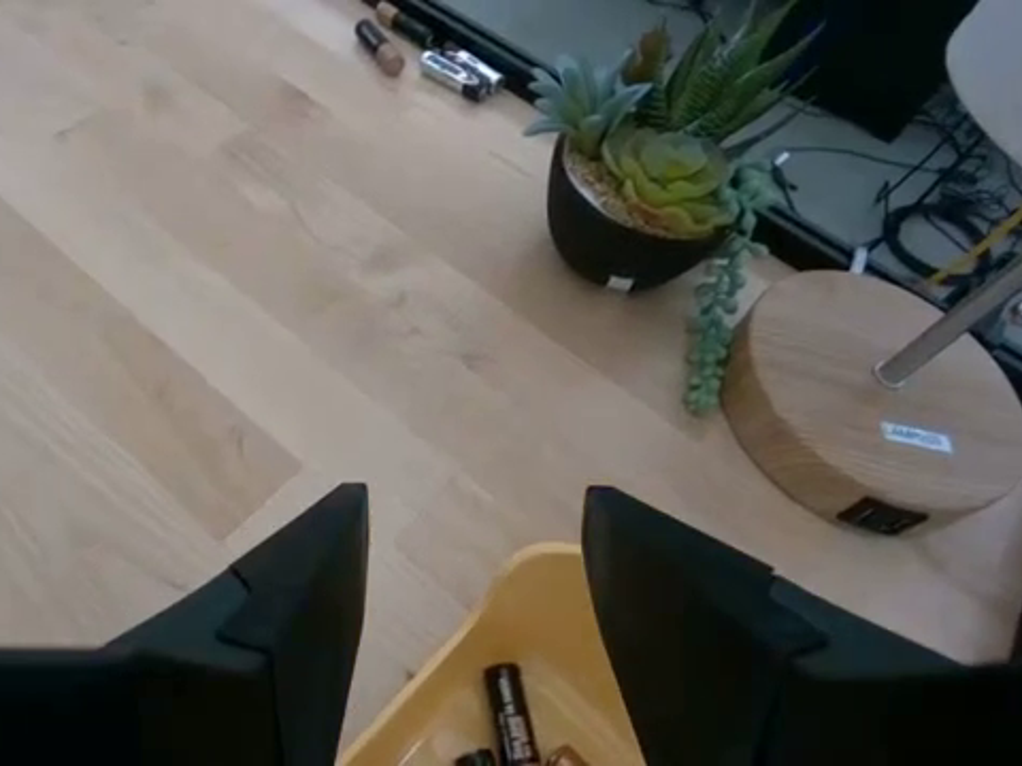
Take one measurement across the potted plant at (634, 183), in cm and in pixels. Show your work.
Real span ≈ 10.9 cm
Endpoints: (553, 167), (761, 210)
Span in pixels = √((761 − 553)² + (210 − 167)²) = 212 px
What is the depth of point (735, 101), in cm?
32.9
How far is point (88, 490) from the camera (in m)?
0.281
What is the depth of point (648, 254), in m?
0.339
